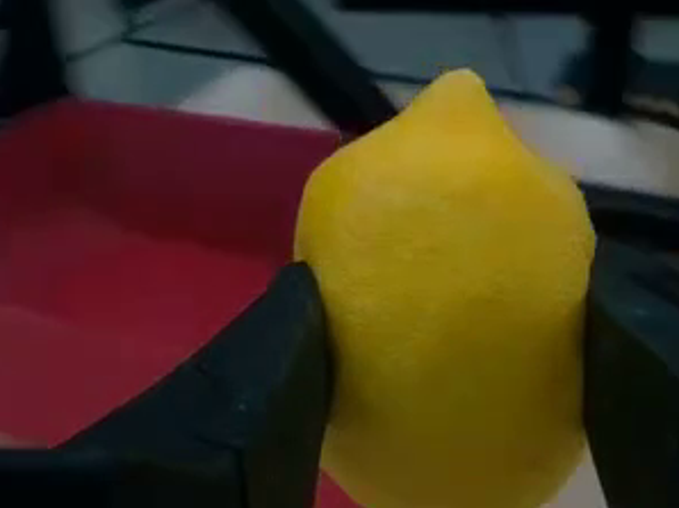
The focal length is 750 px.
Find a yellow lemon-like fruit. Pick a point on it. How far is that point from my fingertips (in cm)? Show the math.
Where the fingertips would meet: at (458, 297), depth: about 10.9 cm
Yellow lemon-like fruit: at (445, 233), depth: about 9.1 cm
Ahead = object depth - fingertip depth = 9.1 - 10.9 = -1.8 cm
Right of the fingertips: about -0.3 cm
Down from the fingertips: about -1.1 cm
Straight-line distance = sqrt(ahead^2 + right^2 + down^2) = sqrt((-1.8)^2 + (-0.3)^2 + (-1.1)^2) = 2.1 cm
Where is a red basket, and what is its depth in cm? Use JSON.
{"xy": [44, 279], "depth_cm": 29.5}
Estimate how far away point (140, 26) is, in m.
2.506
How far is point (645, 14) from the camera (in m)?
0.471
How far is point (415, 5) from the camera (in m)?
0.489
